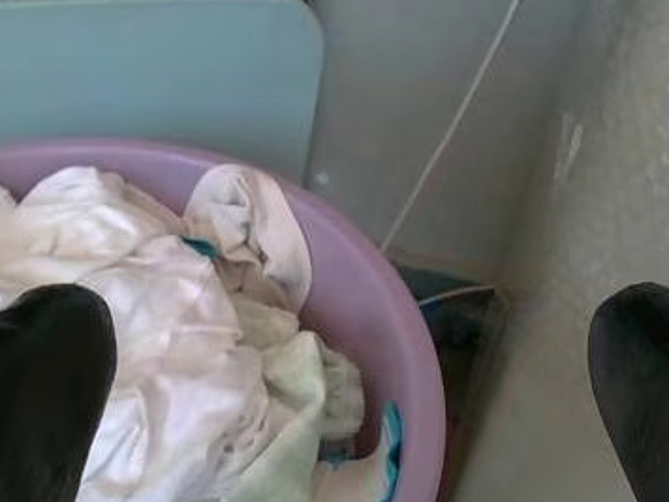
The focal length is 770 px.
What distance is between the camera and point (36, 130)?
0.468 meters

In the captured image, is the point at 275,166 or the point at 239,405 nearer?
the point at 239,405

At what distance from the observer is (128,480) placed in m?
0.282

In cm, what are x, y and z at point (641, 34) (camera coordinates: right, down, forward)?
(14.0, -9.8, 35.5)

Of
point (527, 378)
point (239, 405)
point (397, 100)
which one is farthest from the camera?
point (397, 100)

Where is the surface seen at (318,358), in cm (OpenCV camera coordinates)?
(-0.7, 4.8, 33.6)

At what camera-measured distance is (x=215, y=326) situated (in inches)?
14.14

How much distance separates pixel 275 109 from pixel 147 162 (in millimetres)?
113

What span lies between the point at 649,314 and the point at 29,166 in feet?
1.308

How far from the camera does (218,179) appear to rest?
431 millimetres

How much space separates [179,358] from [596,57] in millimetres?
271

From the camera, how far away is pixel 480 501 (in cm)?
61.4

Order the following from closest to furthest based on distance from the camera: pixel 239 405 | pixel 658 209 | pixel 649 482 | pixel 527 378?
pixel 649 482 → pixel 239 405 → pixel 658 209 → pixel 527 378

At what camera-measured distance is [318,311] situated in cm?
41.0

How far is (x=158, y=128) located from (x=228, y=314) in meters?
0.179

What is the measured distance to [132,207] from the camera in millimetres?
406

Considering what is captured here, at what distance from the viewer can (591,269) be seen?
0.424 meters

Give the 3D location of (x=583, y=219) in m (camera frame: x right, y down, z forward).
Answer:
(0.134, -0.017, 0.417)

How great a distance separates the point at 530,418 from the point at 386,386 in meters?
0.196

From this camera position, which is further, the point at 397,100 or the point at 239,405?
the point at 397,100

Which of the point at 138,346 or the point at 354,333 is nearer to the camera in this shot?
the point at 138,346

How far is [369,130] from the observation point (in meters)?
1.020
